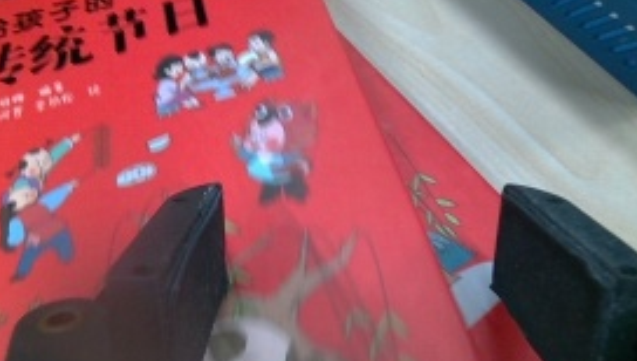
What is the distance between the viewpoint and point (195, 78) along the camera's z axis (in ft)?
0.415

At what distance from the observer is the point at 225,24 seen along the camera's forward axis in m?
0.140

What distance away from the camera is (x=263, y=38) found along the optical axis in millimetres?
134

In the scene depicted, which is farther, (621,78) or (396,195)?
(621,78)

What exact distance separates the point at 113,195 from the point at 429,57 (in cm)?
12.1

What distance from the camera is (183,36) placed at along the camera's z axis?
0.457ft

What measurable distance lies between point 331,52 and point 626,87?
0.347 ft

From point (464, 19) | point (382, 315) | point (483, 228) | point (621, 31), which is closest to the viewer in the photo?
point (382, 315)

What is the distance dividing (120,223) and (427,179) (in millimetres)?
66

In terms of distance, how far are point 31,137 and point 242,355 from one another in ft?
0.248

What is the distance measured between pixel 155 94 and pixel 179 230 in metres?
0.059

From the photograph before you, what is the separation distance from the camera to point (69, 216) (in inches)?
3.94

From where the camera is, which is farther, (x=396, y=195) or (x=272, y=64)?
(x=272, y=64)

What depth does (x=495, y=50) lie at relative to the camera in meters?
0.179

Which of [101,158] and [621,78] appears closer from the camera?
[101,158]

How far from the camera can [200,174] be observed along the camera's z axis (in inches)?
4.09

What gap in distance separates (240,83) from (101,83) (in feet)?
0.122

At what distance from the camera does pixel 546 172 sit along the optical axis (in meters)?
0.155

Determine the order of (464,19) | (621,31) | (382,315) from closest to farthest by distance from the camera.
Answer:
(382,315)
(621,31)
(464,19)

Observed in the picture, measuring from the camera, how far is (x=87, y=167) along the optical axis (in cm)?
10.8

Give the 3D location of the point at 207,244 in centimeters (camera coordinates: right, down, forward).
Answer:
(-1.8, 1.0, 8.1)

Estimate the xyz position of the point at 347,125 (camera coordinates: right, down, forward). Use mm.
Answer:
(6, -12, 109)

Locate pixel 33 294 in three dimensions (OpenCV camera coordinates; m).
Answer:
(-0.052, 0.021, 0.092)
